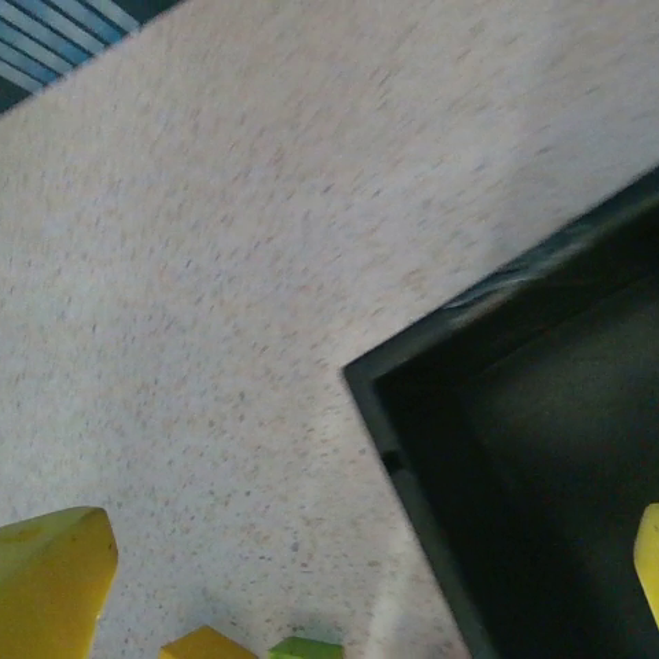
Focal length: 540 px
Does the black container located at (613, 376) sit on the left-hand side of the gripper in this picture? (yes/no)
no
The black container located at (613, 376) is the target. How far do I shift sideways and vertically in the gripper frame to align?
The gripper should go 0.094 metres right and 0.034 metres down.
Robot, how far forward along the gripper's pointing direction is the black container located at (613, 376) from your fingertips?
Roughly 0.111 metres ahead of the tips.
